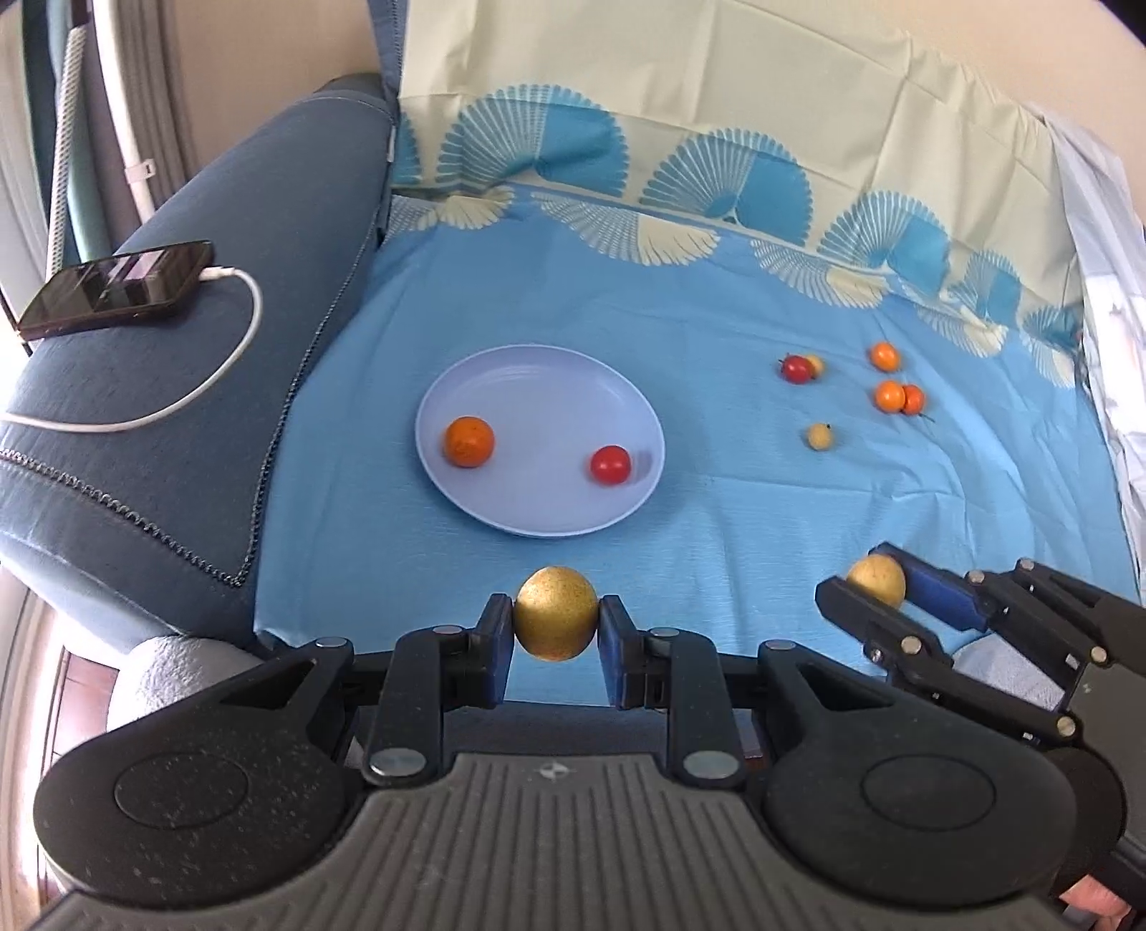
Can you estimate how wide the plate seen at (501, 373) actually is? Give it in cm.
19.1 cm
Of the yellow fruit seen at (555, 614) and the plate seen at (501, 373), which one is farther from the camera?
the plate
